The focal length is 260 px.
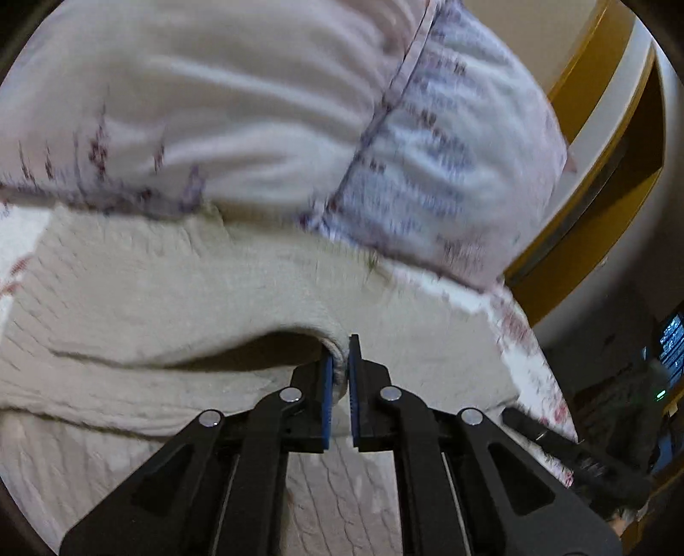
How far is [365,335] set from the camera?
8.91 inches

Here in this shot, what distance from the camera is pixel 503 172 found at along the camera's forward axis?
290 millimetres

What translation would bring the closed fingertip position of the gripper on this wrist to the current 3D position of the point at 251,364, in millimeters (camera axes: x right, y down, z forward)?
(-57, 19, 23)

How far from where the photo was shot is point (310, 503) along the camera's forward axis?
10.7 centimetres

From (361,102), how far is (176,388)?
28.4cm

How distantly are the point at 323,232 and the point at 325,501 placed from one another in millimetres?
252

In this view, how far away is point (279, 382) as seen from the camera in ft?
0.505

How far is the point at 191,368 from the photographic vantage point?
130 mm

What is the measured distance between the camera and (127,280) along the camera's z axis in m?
0.136

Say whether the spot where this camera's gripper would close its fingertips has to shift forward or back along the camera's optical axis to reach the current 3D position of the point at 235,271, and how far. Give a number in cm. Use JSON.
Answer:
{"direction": "forward", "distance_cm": 6.4}

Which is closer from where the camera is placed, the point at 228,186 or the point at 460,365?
the point at 228,186

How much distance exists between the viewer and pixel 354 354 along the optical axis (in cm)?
10.6

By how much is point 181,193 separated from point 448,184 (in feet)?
0.944

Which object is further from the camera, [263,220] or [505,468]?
[263,220]

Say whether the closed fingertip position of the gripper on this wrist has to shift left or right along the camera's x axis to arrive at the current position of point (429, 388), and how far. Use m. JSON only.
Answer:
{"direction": "right", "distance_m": 0.081}

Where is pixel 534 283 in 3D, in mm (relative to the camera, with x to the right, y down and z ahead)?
(1231, 25, 1341)

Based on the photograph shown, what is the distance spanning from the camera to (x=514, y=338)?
433mm

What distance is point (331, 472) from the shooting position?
0.417 ft

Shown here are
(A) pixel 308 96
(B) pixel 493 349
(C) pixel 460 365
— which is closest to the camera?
(A) pixel 308 96

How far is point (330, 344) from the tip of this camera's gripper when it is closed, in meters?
0.022

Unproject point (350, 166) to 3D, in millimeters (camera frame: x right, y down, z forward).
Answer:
(11, -127, 275)

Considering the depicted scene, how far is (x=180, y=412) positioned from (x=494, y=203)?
0.408 m

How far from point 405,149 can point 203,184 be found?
209 millimetres

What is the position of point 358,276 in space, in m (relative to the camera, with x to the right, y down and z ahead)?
(0.019, -0.003, 0.279)

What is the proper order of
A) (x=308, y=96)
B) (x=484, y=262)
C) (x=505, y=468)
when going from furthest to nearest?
1. (x=484, y=262)
2. (x=308, y=96)
3. (x=505, y=468)

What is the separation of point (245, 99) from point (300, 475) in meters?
0.256
